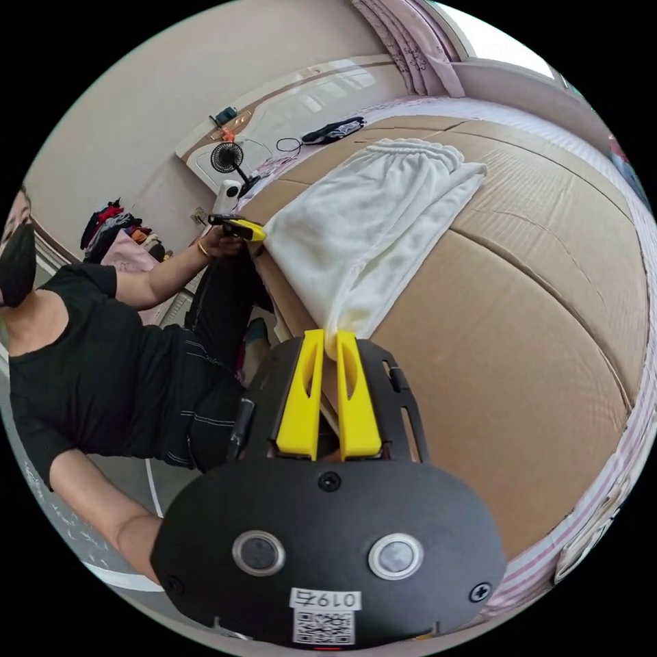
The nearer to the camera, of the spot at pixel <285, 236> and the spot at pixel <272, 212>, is the spot at pixel <285, 236>.
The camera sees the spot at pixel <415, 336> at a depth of 14.7 inches.
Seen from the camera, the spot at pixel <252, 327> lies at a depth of 56.1 inches.
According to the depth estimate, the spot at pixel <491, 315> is 11.8 inches from the camera.
